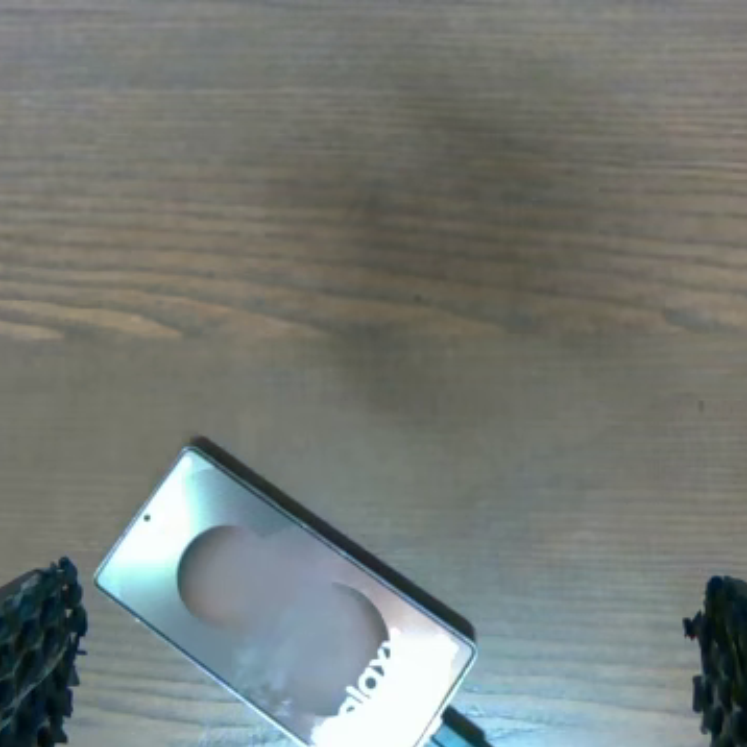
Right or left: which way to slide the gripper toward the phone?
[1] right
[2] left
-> 2
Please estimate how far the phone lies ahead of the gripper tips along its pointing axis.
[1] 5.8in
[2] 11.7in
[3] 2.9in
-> 1
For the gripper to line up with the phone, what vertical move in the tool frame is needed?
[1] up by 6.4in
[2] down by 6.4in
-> 2
